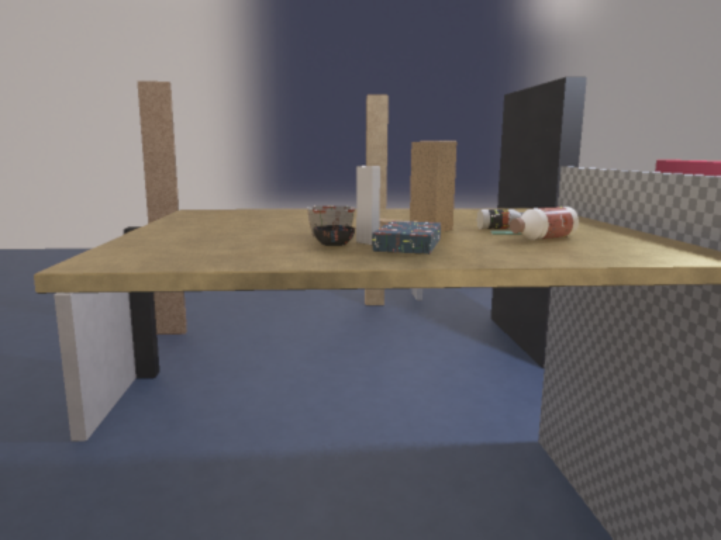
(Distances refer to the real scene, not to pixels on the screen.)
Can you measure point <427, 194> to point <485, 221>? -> Approx. 146 millimetres.
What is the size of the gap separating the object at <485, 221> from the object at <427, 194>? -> Approx. 69 millimetres.
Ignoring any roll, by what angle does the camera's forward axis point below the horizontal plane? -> Approx. 12 deg.
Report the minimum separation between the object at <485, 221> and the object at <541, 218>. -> Approx. 82 millimetres.
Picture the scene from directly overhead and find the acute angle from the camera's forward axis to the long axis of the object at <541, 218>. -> Approx. 62 deg.
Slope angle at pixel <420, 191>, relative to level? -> Approx. 90 deg.
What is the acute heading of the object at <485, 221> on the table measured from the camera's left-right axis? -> Approx. 7 deg.
